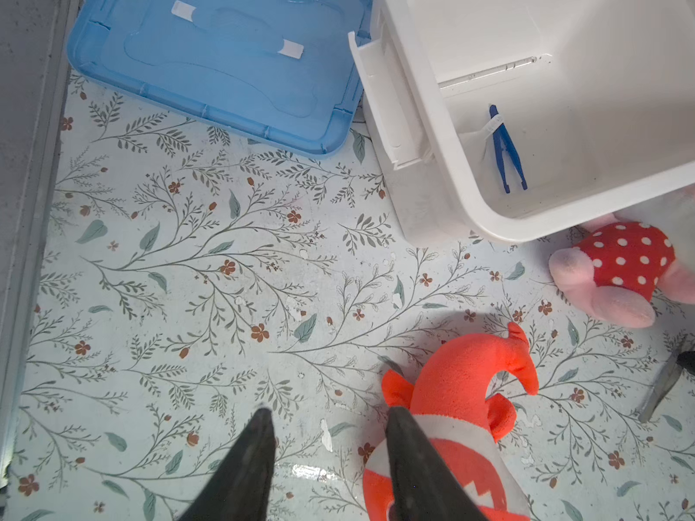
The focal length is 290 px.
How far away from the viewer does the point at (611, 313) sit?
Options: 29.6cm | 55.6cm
29.6cm
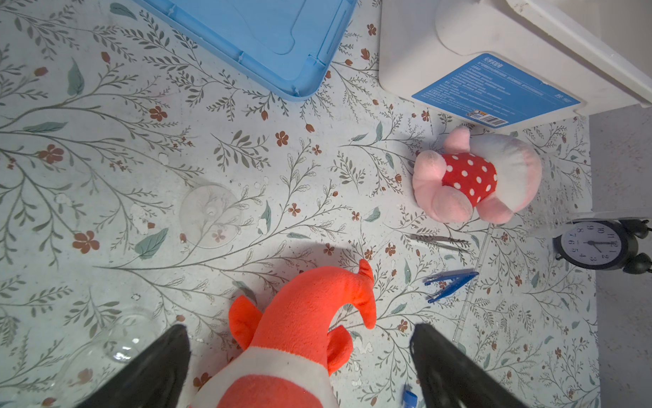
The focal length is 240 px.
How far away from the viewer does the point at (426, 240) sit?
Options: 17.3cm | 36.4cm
36.4cm
